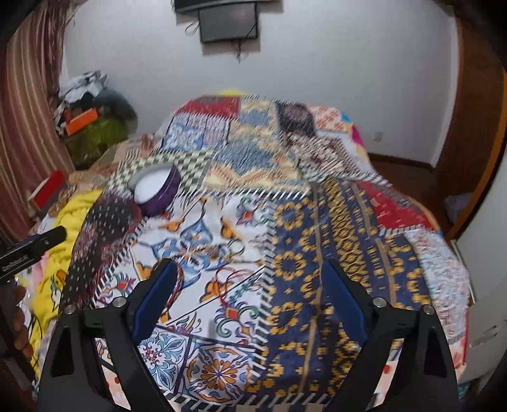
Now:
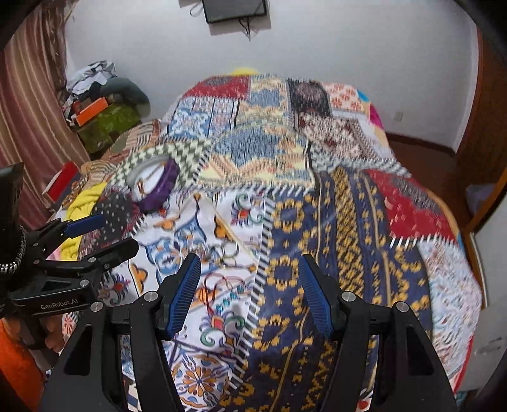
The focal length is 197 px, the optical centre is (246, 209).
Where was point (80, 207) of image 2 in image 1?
[72, 212]
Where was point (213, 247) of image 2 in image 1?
[220, 246]
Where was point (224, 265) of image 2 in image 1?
[233, 261]
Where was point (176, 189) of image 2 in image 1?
[180, 194]
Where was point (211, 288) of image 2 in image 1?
[223, 282]
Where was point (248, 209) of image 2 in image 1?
[252, 211]
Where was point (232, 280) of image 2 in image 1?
[243, 273]
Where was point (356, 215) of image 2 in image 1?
[349, 212]
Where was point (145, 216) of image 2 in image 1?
[147, 219]
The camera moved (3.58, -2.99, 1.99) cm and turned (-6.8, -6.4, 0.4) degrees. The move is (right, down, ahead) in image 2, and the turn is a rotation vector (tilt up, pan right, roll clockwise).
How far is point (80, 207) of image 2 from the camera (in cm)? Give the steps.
Match in image 1: (72, 212)
Lens distortion: too large to triangulate
Depth by eye: about 40.2 cm
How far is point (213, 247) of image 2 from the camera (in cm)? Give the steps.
Match in image 1: (220, 246)
Lens distortion: small
With the camera's turn undone = (220, 246) rotated by (6.8, 6.4, -0.4) degrees = (243, 222)
Shift in x = 243 - 213 = 30 px
Pixels from centre = 243 - 246 = -3 px
Depth = (focal length * move right - pixels from centre * move ahead) / shift = (197 * 3.58 - (-3) * 1.99) / 30 = (705.26 - (-5.97)) / 30 = 711.23 / 30 = 23.7 cm
